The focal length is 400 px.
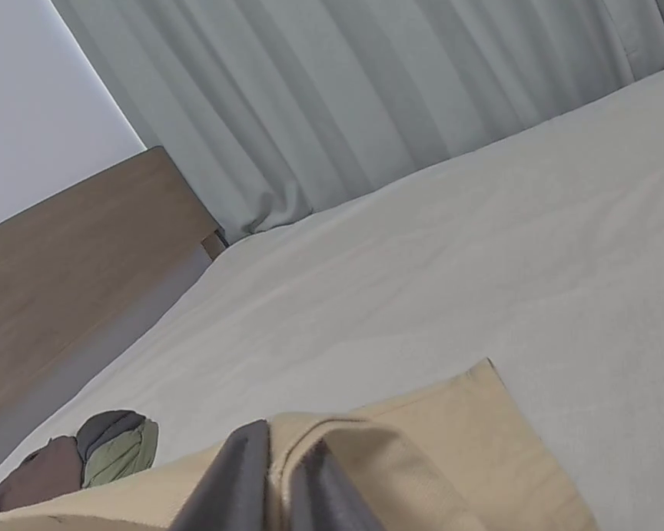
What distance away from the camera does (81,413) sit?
2.364 feet

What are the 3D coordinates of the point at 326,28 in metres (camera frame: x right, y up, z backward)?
(-0.001, 0.641, -0.970)

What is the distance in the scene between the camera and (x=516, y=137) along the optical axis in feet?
2.964

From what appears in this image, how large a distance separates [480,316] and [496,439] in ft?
0.561

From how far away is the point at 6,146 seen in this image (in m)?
0.931

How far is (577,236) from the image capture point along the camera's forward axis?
462mm

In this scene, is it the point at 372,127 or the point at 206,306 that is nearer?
the point at 206,306

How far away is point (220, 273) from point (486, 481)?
1018mm

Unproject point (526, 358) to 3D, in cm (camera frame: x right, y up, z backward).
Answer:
(18.2, -8.8, -35.8)

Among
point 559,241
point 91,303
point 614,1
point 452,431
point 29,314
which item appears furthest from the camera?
point 91,303

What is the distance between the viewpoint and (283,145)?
1206 millimetres

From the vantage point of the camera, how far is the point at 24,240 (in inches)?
35.07

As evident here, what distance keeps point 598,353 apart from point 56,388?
3.691 feet

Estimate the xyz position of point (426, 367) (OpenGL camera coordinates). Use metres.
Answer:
(0.101, -0.108, -0.420)

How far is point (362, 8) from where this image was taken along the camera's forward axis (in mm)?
898

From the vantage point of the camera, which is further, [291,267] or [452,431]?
[291,267]

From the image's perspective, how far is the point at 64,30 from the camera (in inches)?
45.06

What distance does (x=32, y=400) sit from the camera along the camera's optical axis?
32.13 inches

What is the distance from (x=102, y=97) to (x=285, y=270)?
3.370 ft

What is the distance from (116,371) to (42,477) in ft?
1.284

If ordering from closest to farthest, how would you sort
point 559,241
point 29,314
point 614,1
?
point 559,241 → point 614,1 → point 29,314

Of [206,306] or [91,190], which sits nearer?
[206,306]

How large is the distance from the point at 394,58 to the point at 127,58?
91.4 cm
